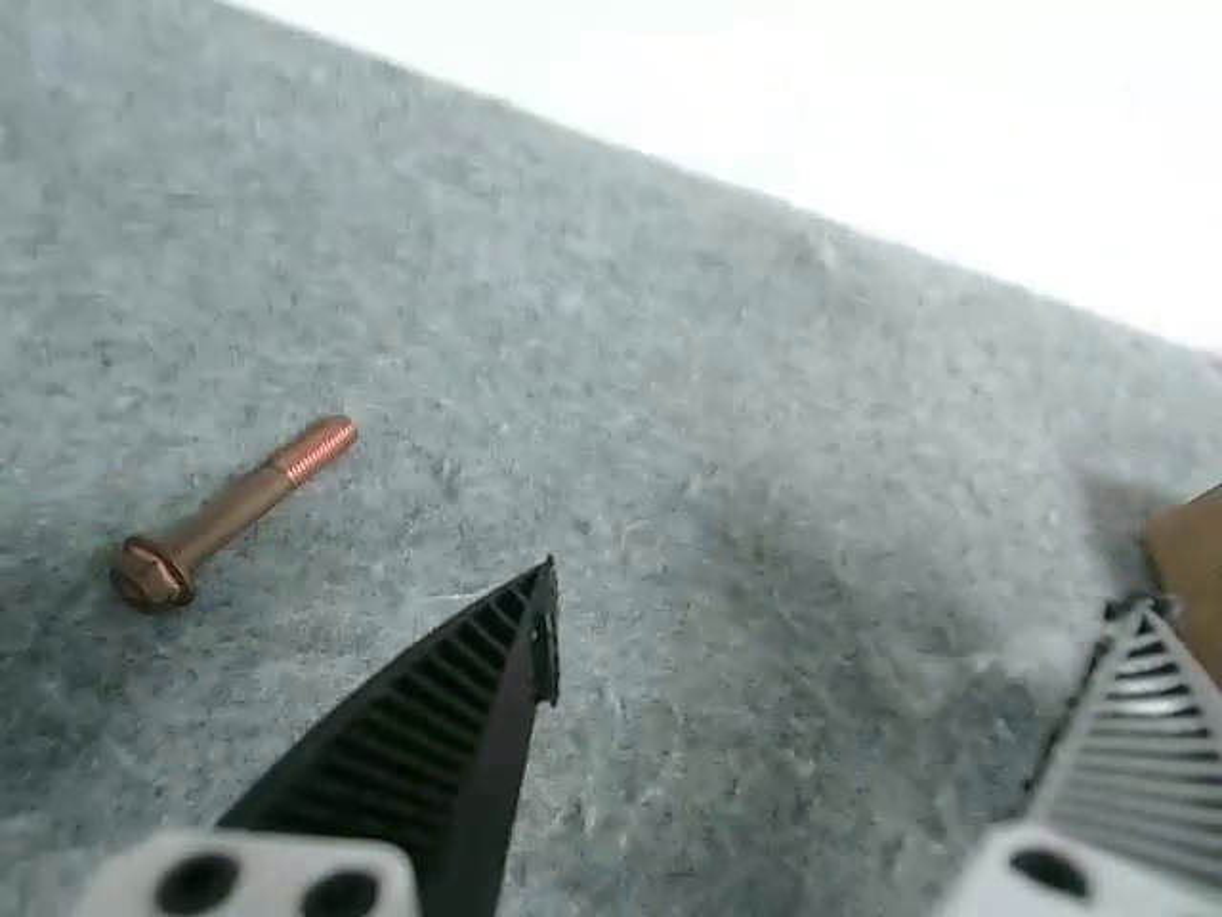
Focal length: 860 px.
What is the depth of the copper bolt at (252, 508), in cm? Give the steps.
Physical span ≈ 6.7 cm
Endpoints: (122, 591), (342, 453)
Span in pixels = √((342 − 122)² + (591 − 453)²) = 260 px
Depth = focal length × physical span / span in pixels = 860 × 6.7 / 260 = 22.2 cm
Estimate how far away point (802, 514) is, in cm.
30.4
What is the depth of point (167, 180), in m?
0.286
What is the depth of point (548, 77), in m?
0.378
